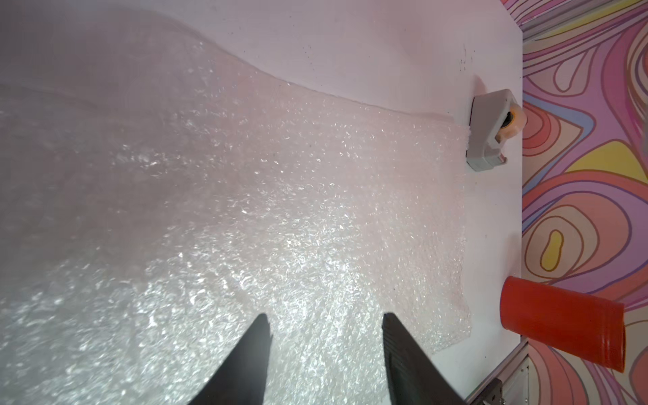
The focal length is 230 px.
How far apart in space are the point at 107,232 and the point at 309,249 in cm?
13.2

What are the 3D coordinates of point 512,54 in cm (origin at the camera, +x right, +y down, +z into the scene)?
(41.8, -30.1, 50.1)

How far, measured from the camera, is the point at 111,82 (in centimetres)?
12.4

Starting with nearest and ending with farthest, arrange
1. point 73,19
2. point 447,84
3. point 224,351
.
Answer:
point 73,19 → point 224,351 → point 447,84

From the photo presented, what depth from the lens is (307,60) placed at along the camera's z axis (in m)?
0.195

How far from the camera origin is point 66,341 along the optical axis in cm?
11.5

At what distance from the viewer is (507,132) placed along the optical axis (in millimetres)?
349

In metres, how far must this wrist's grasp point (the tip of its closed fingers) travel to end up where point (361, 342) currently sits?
0.170

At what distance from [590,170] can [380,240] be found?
57.0 cm

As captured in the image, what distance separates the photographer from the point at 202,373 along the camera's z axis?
0.494ft

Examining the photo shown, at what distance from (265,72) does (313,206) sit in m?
0.107

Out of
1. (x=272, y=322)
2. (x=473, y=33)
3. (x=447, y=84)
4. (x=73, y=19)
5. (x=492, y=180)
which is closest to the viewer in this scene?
(x=73, y=19)

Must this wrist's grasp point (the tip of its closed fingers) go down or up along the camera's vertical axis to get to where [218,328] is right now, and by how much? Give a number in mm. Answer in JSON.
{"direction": "down", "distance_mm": 33}

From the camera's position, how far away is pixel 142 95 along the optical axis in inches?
5.19

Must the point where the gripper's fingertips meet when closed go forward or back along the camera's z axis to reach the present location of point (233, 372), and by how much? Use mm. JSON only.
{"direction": "back", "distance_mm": 31}

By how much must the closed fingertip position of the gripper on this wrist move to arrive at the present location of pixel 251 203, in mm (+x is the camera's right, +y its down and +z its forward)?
(-54, -48, 73)

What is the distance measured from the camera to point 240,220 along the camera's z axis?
6.45 inches

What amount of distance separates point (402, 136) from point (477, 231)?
0.790 ft

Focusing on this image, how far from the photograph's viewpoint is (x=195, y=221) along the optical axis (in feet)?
0.485

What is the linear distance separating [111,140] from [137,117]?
18 mm

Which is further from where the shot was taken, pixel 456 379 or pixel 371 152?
pixel 456 379

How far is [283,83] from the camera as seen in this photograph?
182mm

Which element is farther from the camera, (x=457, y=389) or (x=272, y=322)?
(x=457, y=389)

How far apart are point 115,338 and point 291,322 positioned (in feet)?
0.364

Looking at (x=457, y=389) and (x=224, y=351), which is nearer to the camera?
(x=224, y=351)

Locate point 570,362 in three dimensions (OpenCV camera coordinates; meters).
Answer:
(0.549, 0.342, 0.503)

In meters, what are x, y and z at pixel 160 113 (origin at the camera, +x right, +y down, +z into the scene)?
(-0.099, -0.049, 0.136)
